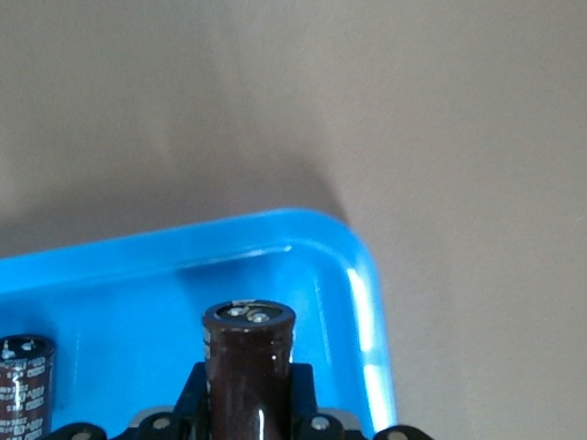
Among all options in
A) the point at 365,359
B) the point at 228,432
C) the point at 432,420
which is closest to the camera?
the point at 228,432

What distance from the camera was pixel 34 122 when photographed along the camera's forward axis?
7.59 inches

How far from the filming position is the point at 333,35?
0.635 ft

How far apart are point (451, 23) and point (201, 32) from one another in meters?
0.106

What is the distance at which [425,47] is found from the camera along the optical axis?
0.645 feet

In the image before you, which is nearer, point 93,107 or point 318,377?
point 93,107

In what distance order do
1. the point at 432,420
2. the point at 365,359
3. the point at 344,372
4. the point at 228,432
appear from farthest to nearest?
1. the point at 432,420
2. the point at 344,372
3. the point at 365,359
4. the point at 228,432

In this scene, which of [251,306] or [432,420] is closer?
[251,306]

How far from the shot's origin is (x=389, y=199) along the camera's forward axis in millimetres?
208

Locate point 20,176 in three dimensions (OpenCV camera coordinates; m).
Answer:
(-0.122, -0.020, 0.197)

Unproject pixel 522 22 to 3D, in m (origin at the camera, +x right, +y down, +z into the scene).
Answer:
(0.098, -0.085, 0.197)

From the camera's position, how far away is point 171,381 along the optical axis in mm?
214

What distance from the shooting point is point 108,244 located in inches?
6.73

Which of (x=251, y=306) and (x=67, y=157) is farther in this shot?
(x=67, y=157)

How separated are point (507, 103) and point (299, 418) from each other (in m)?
0.163

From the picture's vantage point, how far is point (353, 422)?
4.94 inches

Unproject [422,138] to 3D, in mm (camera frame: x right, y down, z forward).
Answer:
(58, -37, 204)

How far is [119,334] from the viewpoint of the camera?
0.684 ft

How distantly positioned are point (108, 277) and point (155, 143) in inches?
2.45

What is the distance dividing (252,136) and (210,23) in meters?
0.050

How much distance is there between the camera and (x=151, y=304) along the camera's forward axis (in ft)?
0.678

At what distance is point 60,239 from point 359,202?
13.9cm

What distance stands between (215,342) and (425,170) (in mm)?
128
